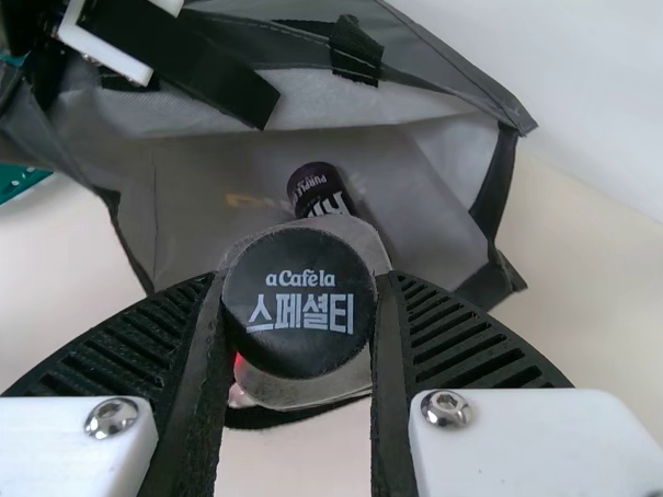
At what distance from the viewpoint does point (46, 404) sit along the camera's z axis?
6.4 cm

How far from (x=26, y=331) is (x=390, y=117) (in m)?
0.39

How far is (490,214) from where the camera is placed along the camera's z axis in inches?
10.17

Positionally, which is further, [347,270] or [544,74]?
[544,74]

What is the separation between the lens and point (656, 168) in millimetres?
373

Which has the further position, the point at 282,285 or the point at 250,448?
the point at 250,448

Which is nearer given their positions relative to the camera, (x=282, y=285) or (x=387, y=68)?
(x=282, y=285)

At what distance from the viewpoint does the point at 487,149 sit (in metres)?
0.24

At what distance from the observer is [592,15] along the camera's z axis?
336mm

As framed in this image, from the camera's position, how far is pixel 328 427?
13.05 inches

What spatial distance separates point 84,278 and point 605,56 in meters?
0.52

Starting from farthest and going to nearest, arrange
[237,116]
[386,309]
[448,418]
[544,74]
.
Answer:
[544,74] → [237,116] → [386,309] → [448,418]

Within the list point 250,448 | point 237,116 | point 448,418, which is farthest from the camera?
point 250,448

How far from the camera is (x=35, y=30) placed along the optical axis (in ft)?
0.57

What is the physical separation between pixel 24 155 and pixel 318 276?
0.18 m

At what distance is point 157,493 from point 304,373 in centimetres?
4.6

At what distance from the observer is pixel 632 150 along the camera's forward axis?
1.243ft

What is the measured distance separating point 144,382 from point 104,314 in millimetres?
378

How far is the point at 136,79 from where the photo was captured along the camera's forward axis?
7.00 inches

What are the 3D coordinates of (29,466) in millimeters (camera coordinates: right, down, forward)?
(-39, 28, 55)

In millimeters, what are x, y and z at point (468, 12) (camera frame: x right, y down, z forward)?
(132, -227, 412)

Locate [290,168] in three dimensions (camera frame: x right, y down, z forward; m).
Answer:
(-0.044, -0.086, 0.463)

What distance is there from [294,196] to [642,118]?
307mm
